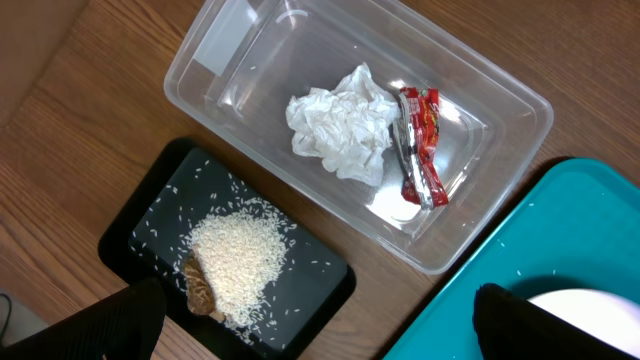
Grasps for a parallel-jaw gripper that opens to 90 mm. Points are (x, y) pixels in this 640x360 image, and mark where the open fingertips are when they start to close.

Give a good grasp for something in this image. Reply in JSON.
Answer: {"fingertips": [[139, 176], [156, 217]]}

